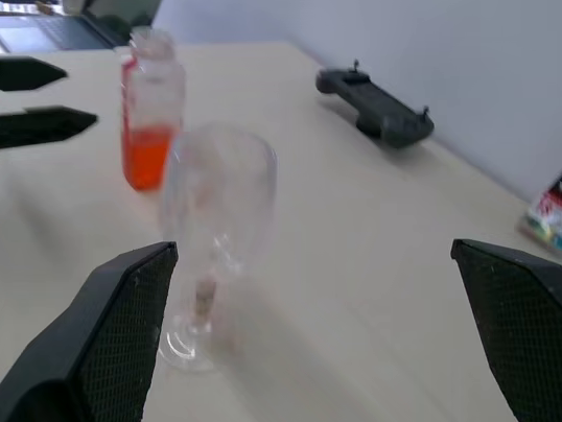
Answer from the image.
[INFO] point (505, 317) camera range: 82 millimetres
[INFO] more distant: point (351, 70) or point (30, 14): Point (30, 14)
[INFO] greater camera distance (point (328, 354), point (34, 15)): Point (34, 15)
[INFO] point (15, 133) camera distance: 288 millimetres
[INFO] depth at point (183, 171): 212 millimetres
